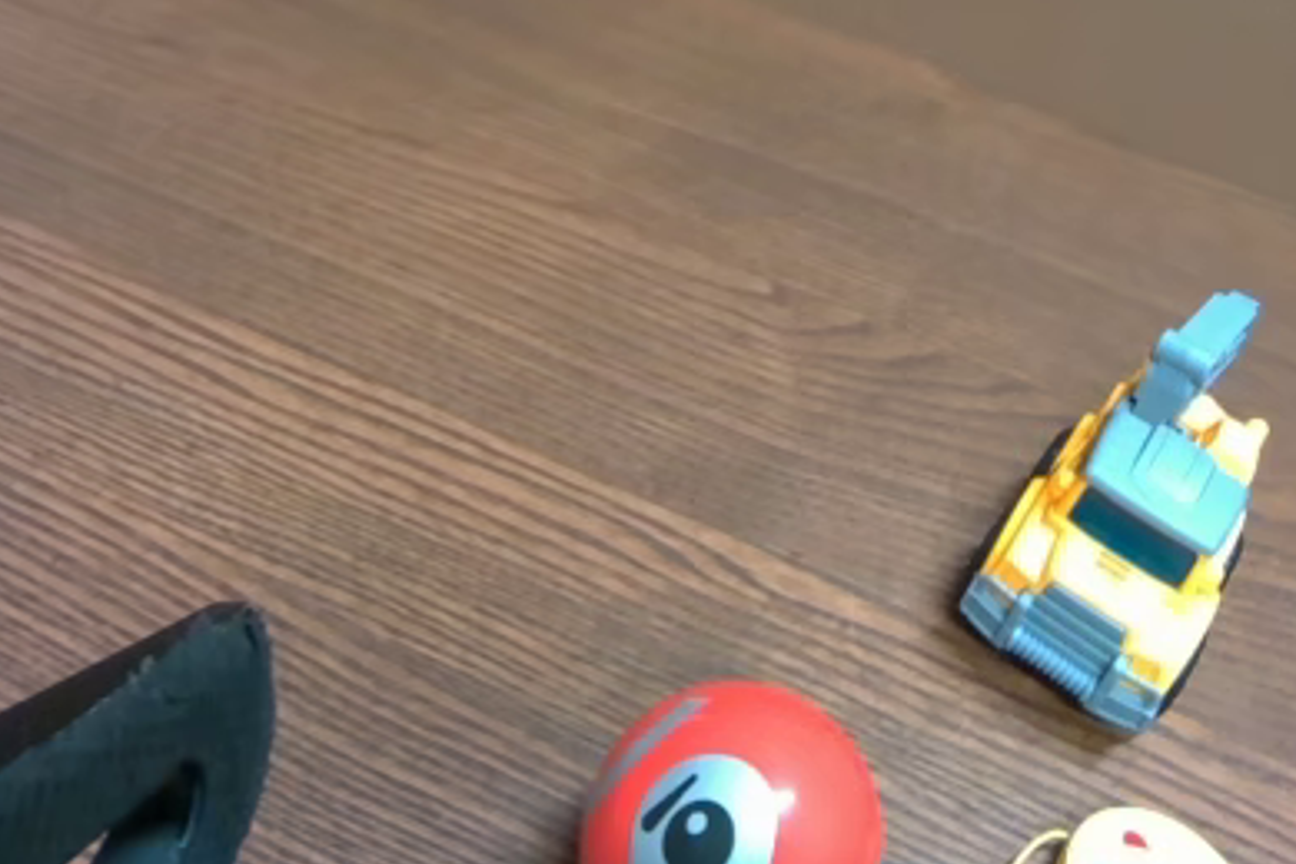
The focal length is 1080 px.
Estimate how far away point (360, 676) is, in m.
0.247
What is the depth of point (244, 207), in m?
0.363
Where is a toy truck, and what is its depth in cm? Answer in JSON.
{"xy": [1091, 596], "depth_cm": 27.0}
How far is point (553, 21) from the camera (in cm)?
53.0
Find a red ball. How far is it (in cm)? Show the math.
Position in the image: (739, 785)
Edges: (603, 777), (868, 777)
Size in the image = 868 − 603 = 265 px
True size ≈ 5.0 cm
Depth = focal length × true size ÷ size in the image = 1080 × 5.0 ÷ 265 = 20.4 cm
